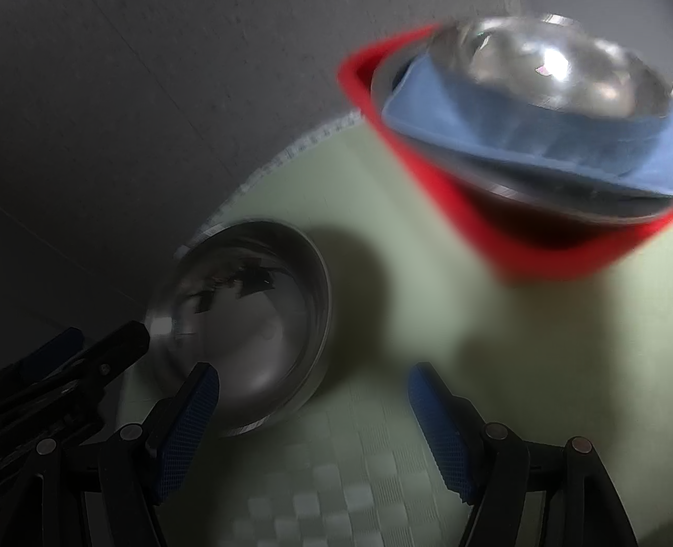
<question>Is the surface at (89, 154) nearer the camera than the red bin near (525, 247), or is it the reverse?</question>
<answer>Closer: the red bin near (525, 247)</answer>
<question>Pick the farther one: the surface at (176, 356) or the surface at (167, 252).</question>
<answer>The surface at (167, 252) is deeper.</answer>
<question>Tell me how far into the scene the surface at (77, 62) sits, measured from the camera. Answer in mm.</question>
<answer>I'd estimate 477 mm.</answer>
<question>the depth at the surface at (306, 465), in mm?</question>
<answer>About 170 mm from the camera.</answer>
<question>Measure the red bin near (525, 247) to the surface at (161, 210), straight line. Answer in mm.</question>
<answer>Roughly 1087 mm.</answer>
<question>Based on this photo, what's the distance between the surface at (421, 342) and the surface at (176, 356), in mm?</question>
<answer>154 mm or so.</answer>
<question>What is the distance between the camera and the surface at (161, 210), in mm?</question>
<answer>Estimated at 953 mm.</answer>
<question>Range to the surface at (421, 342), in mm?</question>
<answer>177 mm, roughly.</answer>
